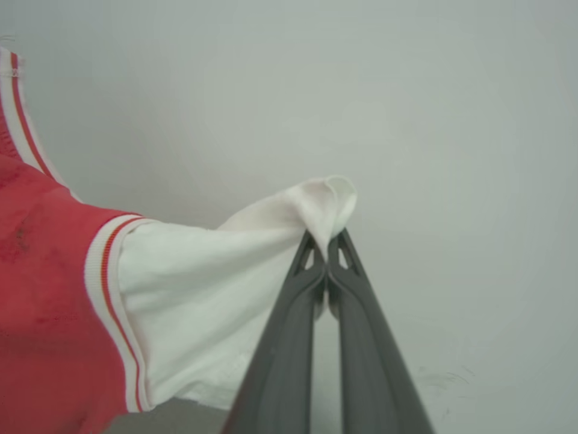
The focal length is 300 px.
Between the pale wall at (509, 151) and the spot at (62, 91), the greater distance from the camera belongs to the spot at (62, 91).
Looking through the camera, the spot at (560, 299) is about 14.7 in away.
The spot at (312, 108) lies at roughly 14.3 in from the camera.
The estimated depth of the spot at (478, 228) from the camera is 14.5 in.
Measured in 3D, the distance from the spot at (562, 191) to the pale wall at (509, 151) is 3.4 in.
From the viewpoint of this photo, the spot at (192, 151) is 17.3 in away.
The spot at (478, 228) lies at a distance from the spot at (453, 200) of about 2.2 in.
In camera coordinates, the spot at (562, 191) has a depth of 12.6 in.
